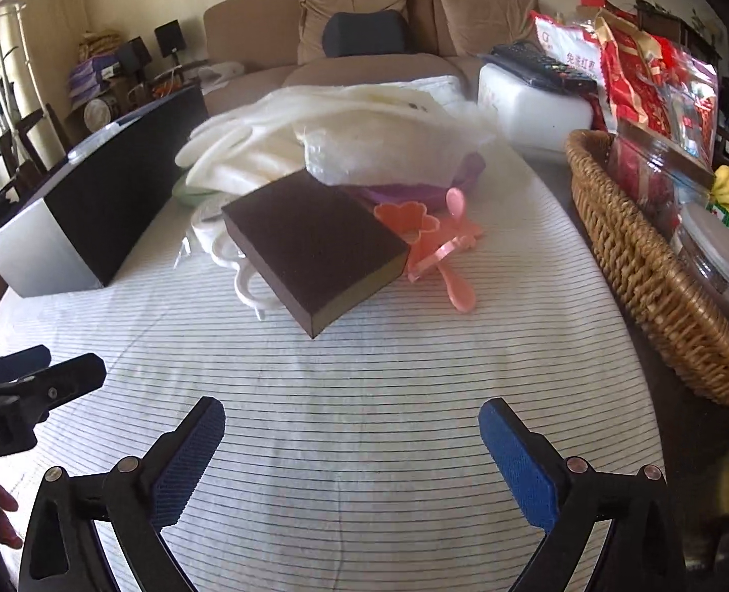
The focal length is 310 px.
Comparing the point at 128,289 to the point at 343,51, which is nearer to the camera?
the point at 128,289

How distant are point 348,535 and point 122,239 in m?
0.335

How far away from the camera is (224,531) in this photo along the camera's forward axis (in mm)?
111

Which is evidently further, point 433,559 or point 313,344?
point 313,344

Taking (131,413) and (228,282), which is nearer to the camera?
(131,413)

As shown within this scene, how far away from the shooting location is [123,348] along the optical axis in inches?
7.45

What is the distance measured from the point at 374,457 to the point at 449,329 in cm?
8.6

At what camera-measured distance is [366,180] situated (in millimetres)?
200

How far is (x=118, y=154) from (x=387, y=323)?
32.3 centimetres

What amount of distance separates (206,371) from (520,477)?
177mm

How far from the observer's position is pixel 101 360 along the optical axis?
0.120m

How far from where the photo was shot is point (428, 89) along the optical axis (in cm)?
46.2

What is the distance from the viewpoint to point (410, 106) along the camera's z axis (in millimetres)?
241

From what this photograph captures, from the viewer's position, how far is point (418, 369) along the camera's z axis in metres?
0.166

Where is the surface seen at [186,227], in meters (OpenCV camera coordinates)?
(-0.186, -0.074, 0.283)

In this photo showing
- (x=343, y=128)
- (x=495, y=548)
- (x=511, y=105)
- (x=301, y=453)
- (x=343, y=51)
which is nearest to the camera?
(x=495, y=548)

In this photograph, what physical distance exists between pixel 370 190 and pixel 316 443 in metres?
0.166

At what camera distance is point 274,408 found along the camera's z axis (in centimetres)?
15.6

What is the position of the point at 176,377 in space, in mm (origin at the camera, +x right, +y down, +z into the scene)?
(-123, 53, 172)

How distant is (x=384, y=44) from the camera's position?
0.996 meters

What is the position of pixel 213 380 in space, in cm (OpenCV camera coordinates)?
(-9.2, 5.1, 16.9)

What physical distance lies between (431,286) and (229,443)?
157 millimetres

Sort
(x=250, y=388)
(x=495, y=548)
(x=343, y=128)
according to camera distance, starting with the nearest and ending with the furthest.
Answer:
(x=495, y=548) < (x=250, y=388) < (x=343, y=128)
